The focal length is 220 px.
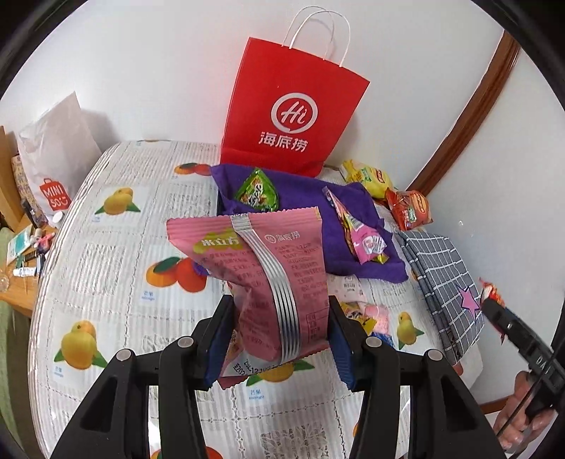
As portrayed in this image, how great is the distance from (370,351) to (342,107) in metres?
0.408

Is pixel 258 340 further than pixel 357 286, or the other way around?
pixel 357 286

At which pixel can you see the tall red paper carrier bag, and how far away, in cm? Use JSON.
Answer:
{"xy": [293, 106], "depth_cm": 32.5}

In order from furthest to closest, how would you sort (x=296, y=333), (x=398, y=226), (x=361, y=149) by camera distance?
(x=361, y=149), (x=398, y=226), (x=296, y=333)

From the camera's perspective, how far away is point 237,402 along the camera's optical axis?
0.189 meters

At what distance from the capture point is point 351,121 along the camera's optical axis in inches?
18.80

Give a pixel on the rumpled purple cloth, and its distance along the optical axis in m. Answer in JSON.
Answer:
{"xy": [300, 198], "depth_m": 0.430}

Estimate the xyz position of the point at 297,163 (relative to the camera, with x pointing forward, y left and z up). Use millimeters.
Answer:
(439, -39, 175)

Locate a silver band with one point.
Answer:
(279, 282)

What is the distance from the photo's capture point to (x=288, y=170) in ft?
1.486

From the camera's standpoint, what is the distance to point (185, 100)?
368 mm

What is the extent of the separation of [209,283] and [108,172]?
1.072ft

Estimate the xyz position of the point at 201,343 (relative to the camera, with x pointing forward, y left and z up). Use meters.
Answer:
(0.070, 0.028, -0.036)

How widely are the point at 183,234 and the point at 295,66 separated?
13.39 inches

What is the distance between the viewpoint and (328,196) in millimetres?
416

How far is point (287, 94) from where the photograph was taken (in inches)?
11.94

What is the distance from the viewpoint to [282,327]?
8.1 cm

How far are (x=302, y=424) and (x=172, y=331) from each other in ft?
0.616

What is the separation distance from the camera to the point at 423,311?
1.179 feet

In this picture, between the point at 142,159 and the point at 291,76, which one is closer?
the point at 291,76

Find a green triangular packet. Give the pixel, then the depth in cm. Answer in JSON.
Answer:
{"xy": [258, 191], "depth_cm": 34.4}
